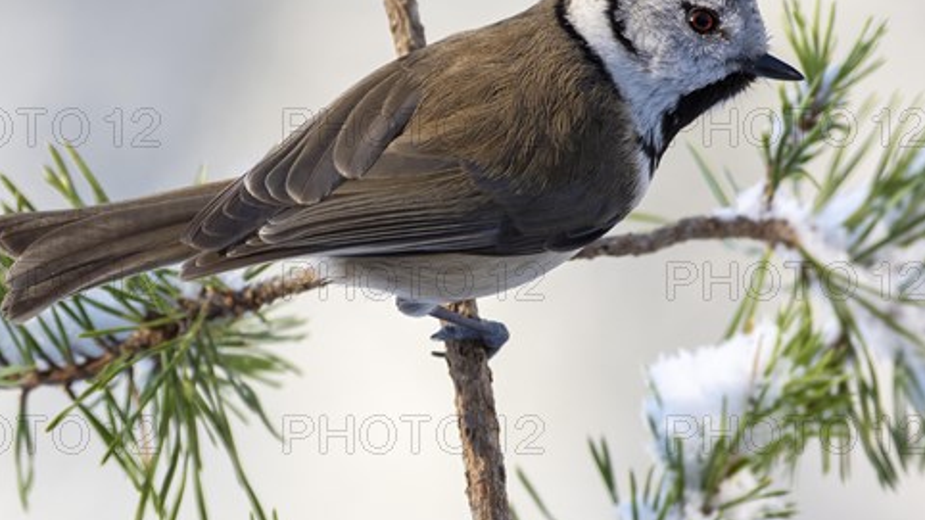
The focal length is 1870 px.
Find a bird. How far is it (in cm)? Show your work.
Pixel: (451, 148)
Endpoints: (14, 321), (762, 27)
Size in the image = √((762 − 14)² + (321 − 27)²) = 804 px
True size ≈ 11.0 cm
Depth = focal length × true size ÷ size in the image = 1870 × 11.0 ÷ 804 = 25.6 cm
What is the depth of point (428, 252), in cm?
25.5
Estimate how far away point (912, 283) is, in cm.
22.6
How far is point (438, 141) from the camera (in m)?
0.254
